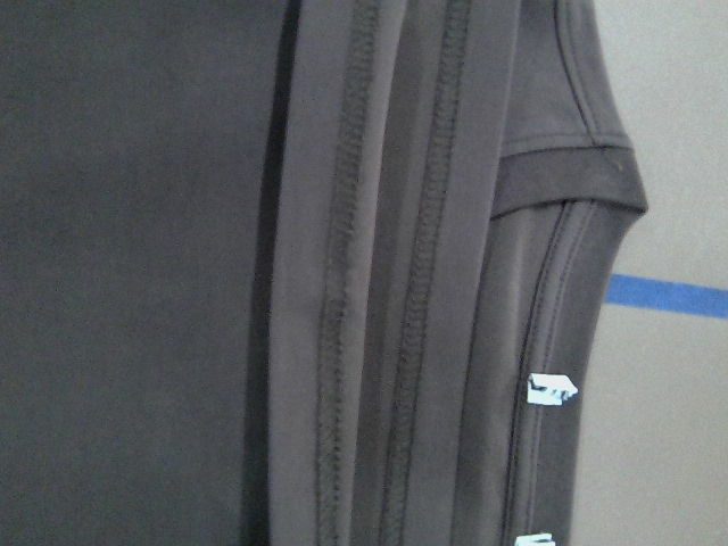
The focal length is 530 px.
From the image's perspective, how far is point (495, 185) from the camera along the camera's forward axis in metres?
0.158

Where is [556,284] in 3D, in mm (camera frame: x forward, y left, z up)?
(161, -59, -4)

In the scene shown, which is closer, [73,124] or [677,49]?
[73,124]

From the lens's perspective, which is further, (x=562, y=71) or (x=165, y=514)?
(x=562, y=71)

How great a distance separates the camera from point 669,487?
6.81 inches

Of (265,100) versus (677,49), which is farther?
(677,49)

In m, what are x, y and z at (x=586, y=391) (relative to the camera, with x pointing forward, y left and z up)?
(0.167, -0.070, -0.038)

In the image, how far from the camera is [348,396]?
147 mm

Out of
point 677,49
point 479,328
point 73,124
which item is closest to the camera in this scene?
point 73,124

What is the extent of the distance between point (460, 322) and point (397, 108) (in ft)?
0.211

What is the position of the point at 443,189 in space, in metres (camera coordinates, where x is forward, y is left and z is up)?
(0.153, -0.023, 0.024)

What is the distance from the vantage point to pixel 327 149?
0.145 meters

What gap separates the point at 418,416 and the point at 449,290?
0.037 m

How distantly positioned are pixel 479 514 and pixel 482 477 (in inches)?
0.43

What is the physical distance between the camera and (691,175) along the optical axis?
17.7cm

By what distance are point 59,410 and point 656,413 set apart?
0.178 metres

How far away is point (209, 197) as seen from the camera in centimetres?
14.0

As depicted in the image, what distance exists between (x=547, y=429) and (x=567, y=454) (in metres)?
0.011

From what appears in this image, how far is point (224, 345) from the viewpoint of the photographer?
141 millimetres

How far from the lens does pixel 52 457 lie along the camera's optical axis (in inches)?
5.17

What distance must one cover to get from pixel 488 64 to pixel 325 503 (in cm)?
13.4

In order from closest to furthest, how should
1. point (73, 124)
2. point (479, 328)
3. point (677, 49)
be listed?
point (73, 124), point (479, 328), point (677, 49)

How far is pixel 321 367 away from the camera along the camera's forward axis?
0.475ft
